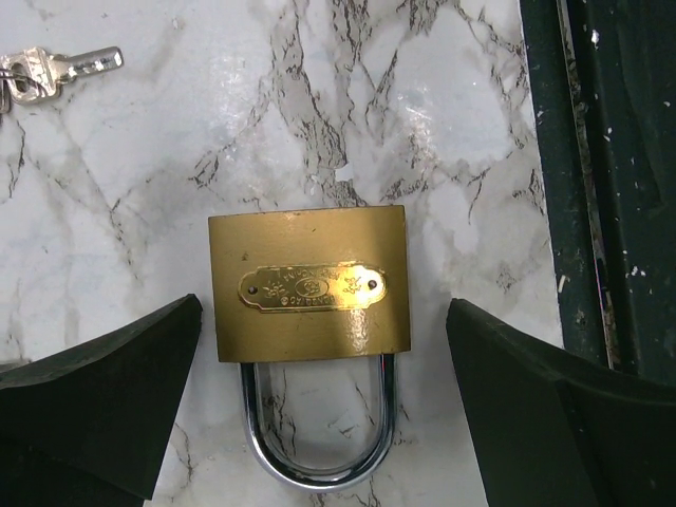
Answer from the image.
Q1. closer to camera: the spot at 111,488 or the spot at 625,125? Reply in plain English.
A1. The spot at 111,488 is closer.

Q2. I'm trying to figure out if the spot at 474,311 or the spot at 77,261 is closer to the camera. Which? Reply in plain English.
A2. The spot at 474,311 is nearer the lens.

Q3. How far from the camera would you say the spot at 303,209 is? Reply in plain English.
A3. It's 6.0 in away.

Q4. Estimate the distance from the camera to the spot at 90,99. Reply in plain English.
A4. I'd estimate 5.9 in.

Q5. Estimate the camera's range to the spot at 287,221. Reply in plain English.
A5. About 5.4 in from the camera.

